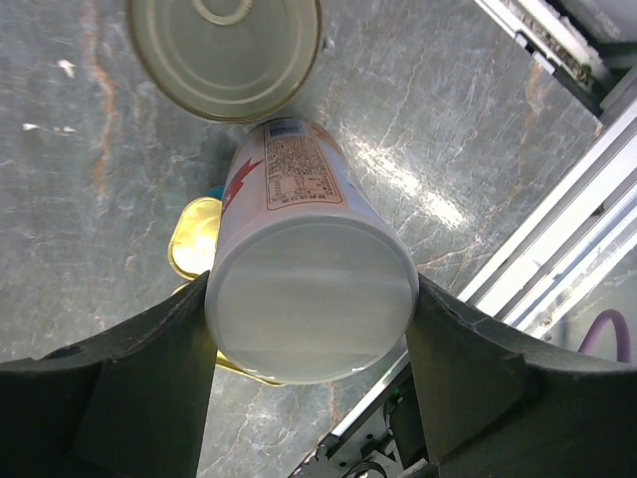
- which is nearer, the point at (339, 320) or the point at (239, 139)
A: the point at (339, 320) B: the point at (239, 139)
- A: the point at (339, 320)
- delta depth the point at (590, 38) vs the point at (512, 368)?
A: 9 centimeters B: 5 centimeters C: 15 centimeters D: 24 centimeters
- D: 24 centimeters
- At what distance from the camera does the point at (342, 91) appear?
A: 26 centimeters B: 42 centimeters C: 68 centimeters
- A: 26 centimeters
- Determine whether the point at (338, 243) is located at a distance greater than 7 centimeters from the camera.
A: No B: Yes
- B: Yes
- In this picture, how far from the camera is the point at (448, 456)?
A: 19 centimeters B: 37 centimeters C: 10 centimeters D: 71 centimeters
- C: 10 centimeters
